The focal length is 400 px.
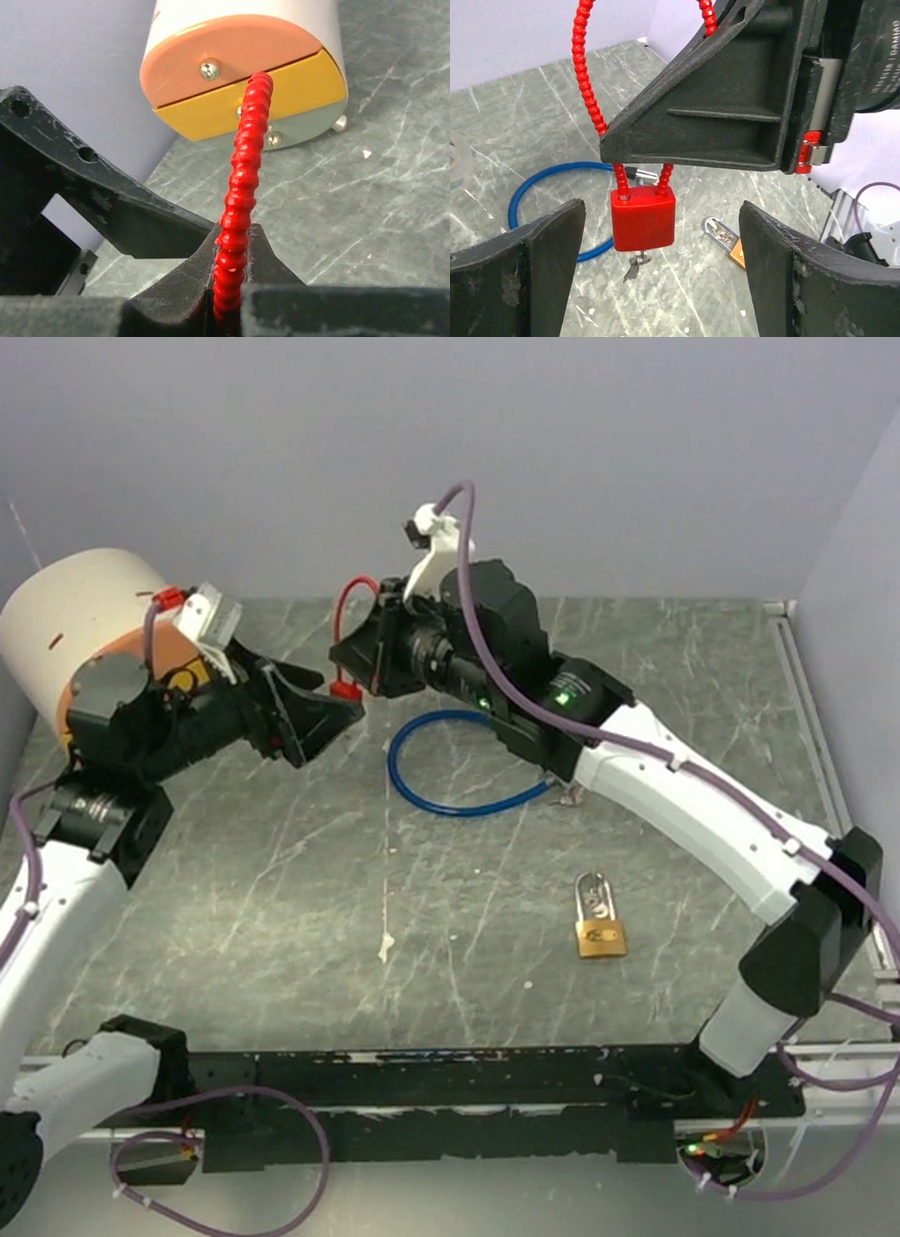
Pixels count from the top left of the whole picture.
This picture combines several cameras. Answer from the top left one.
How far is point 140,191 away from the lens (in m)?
0.181

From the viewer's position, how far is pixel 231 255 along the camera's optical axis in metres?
0.098

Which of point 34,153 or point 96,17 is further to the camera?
point 96,17

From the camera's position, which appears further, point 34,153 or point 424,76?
point 424,76

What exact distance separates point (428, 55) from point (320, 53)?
0.730 ft

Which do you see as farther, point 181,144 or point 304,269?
point 181,144

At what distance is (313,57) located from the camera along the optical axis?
0.398m

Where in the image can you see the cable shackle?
[238,175]

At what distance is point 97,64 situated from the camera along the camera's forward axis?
607 millimetres

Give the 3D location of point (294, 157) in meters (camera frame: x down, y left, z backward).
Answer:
(-0.016, -0.101, -0.569)

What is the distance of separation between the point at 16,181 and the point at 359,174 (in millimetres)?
418

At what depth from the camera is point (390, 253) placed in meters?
0.443

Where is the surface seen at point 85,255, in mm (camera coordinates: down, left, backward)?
(46, 74, -215)

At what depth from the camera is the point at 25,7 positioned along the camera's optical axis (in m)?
0.521

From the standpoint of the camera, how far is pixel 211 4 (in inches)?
15.29

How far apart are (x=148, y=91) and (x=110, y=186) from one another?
312 mm

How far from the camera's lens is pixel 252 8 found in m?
0.372

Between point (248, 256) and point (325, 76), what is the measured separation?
0.352 m
